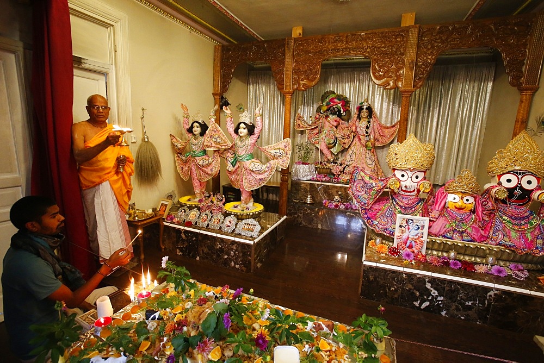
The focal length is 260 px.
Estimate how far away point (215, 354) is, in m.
1.229
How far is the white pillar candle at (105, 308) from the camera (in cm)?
158.9
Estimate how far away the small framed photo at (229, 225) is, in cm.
360.7
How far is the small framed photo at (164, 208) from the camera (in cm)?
388.1
